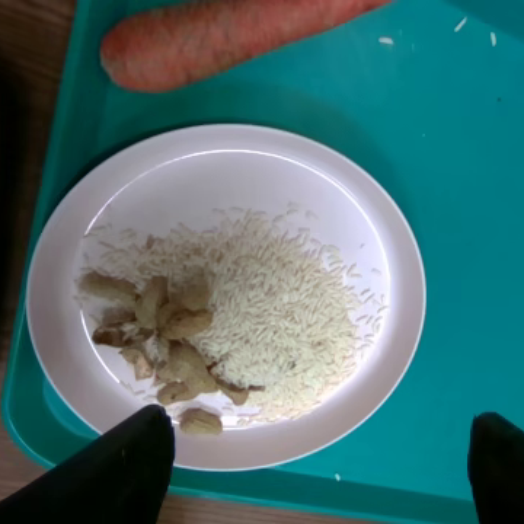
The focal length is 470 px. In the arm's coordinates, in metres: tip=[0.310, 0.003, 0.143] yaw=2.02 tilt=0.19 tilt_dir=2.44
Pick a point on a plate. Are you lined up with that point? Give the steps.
Plate: at (207, 173)
Where the gripper would land: (269, 224)
Offset right in the picture ≈ -0.027 m
Offset up in the picture ≈ 0.025 m
Picture right, in the arm's axes = (cos(yaw), sin(yaw)) = (cos(2.02), sin(2.02)) = (-0.434, 0.901)
Picture up, in the arm's axes = (-sin(yaw), cos(yaw)) = (-0.901, -0.434)
Move = offset right × picture right + offset up × picture up = -0.027 × (-0.434, 0.901) + 0.025 × (-0.901, -0.434) = (-0.011, -0.035) m
New position = tip + move = (0.310, 0.003) + (-0.011, -0.035) = (0.299, -0.032) m
Length of the move = √((-0.011)² + (-0.035)²) = 0.037 m
Lined up (within 0.02 m)? 0.037 ≥ 0.02, so no
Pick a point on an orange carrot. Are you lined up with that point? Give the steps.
Orange carrot: at (171, 45)
Where the gripper would land: (269, 224)
Offset right in the picture ≈ -0.035 m
Offset up in the picture ≈ 0.077 m
Picture right, in the arm's axes = (cos(yaw), sin(yaw)) = (cos(2.02), sin(2.02)) = (-0.434, 0.901)
Picture up, in the arm's axes = (-sin(yaw), cos(yaw)) = (-0.901, -0.434)
Move = offset right × picture right + offset up × picture up = -0.035 × (-0.434, 0.901) + 0.077 × (-0.901, -0.434) = (-0.054, -0.065) m
New position = tip + move = (0.310, 0.003) + (-0.054, -0.065) = (0.256, -0.062) m
Length of the move = √((-0.054)² + (-0.065)²) = 0.085 m
Lined up (within 0.02 m)? 0.085 ≥ 0.02, so no
